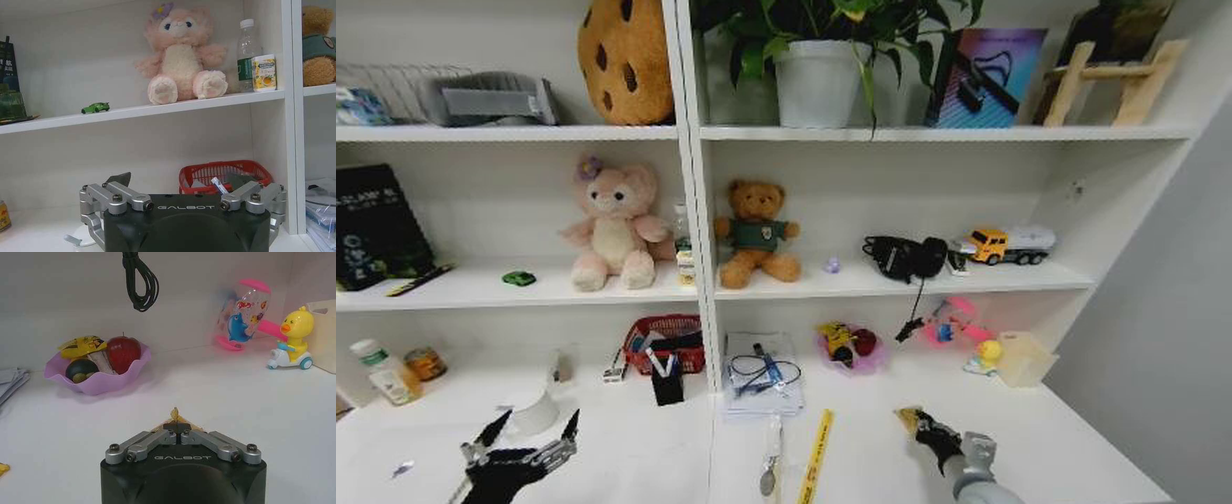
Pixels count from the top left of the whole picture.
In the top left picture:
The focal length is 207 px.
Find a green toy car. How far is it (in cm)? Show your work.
Position in the image: (95, 107)
Edges: (81, 109), (109, 106)
Span in the image = √((109 - 81)² + (109 - 106)²) = 28 px
Actual span ≈ 7.7 cm
Distance = focal length × actual span / span in the image = 207 × 7.7 / 28 = 56.9 cm
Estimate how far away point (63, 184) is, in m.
0.770
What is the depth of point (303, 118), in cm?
44.2
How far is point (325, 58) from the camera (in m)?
0.439
